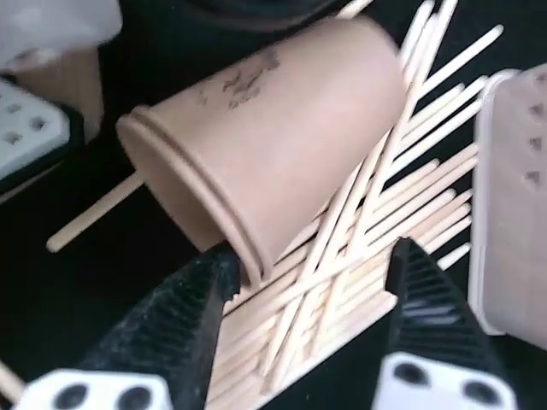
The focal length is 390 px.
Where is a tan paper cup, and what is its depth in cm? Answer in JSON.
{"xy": [242, 155], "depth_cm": 11.3}
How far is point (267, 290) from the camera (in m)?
0.183
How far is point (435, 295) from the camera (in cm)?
9.8
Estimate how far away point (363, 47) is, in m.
0.139
